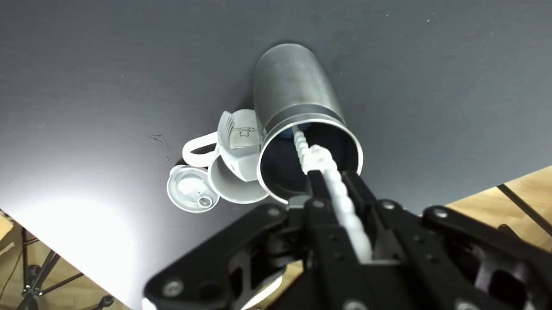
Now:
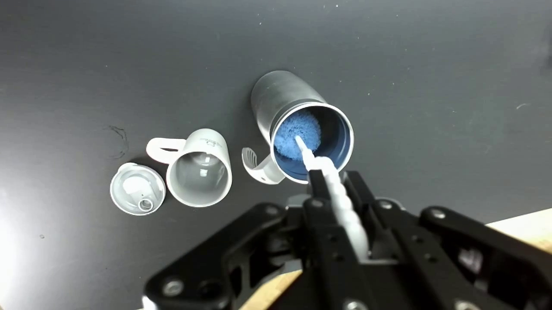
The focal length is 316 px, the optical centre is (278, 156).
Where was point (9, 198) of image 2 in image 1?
[89, 217]
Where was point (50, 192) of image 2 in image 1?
[119, 205]
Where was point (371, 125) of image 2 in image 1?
[437, 59]
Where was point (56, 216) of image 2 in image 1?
[132, 224]
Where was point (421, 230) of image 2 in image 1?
on the gripper
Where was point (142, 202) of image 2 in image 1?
[201, 199]
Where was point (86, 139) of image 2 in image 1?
[131, 152]
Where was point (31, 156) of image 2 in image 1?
[91, 178]
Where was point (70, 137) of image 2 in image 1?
[116, 153]
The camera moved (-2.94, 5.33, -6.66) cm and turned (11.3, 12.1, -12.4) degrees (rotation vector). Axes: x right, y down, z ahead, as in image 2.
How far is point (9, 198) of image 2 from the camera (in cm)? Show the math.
Same point in image 1: (89, 217)
Lens distortion: small
Without the rotation = (89, 217) rotated by (-11.3, -12.1, 12.4) degrees = (-50, 241)
Disparity in x = -50 - 9 = -59 px
Pixels from centre = -50 - 278 = -328 px
Depth = (focal length * move right - pixels from centre * move ahead) / disparity = (316 * (-2.94) - (-328) * (-6.66)) / (-59) = (-929.04 - 2184.48) / (-59) = -3113.52 / (-59) = 52.8 cm
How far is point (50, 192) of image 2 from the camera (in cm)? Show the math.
Same point in image 1: (119, 205)
Lens distortion: small
Without the rotation = (119, 205) rotated by (-11.3, -12.1, 12.4) degrees = (-2, 233)
Disparity in x = -2 - 50 = -52 px
Pixels from centre = -2 - 278 = -280 px
Depth = (focal length * move right - pixels from centre * move ahead) / disparity = (316 * (-2.94) - (-280) * (-6.66)) / (-52) = (-929.04 - 1864.8) / (-52) = -2793.84 / (-52) = 53.7 cm
